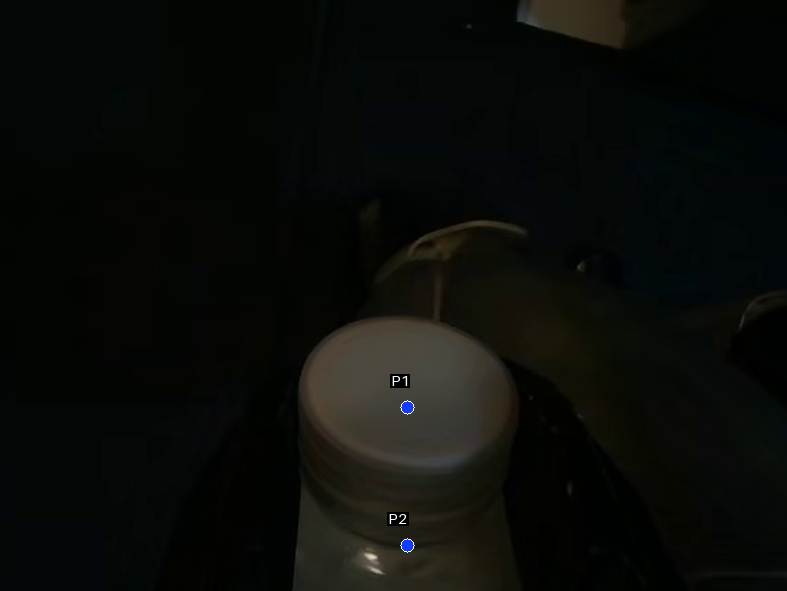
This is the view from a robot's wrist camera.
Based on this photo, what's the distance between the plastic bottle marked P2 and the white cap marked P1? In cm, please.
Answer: 2.2 cm
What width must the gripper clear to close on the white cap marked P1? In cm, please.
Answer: 3.3 cm
